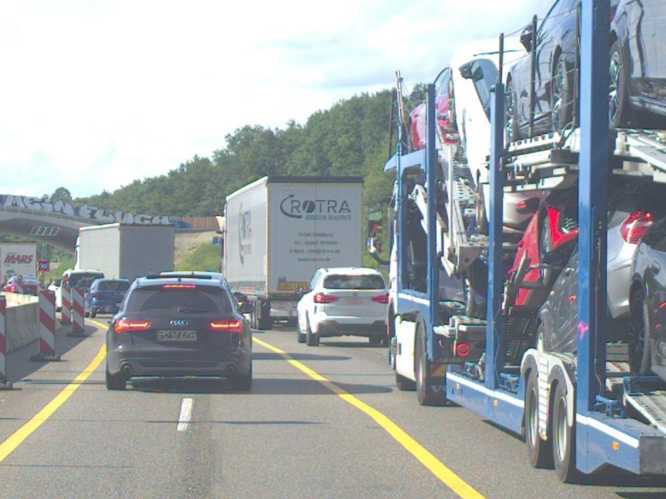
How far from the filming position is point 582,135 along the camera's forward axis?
18.6 meters

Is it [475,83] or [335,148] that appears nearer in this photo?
[475,83]

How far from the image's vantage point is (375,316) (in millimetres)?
50628

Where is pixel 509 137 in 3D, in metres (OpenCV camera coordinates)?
(1.82, -1.15, 25.43)

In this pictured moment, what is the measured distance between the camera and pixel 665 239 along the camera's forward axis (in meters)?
17.7

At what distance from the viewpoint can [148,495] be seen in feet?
53.4

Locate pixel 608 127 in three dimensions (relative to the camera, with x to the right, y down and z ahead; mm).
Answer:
(1978, -873, 17734)

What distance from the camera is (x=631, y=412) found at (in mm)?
15885

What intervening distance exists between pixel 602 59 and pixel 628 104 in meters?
1.83

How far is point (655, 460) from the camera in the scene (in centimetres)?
1472

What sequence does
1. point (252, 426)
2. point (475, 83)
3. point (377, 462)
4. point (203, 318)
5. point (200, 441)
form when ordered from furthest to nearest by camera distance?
point (203, 318)
point (475, 83)
point (252, 426)
point (200, 441)
point (377, 462)

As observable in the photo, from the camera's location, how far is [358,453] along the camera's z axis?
20.3 m

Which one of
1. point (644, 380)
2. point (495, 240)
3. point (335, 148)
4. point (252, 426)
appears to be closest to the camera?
point (644, 380)

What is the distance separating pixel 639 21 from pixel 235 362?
1219 cm

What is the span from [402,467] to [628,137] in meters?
4.23

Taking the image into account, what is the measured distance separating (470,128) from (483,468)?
930 centimetres

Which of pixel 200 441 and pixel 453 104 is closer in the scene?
pixel 200 441

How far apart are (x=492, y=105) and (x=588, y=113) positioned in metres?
6.90

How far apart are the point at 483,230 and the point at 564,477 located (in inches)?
290

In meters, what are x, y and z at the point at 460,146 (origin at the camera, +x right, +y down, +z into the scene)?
(1.37, -1.09, 26.29)

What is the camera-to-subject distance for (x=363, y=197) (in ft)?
210

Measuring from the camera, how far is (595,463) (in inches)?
682

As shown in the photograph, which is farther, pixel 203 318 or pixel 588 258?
pixel 203 318
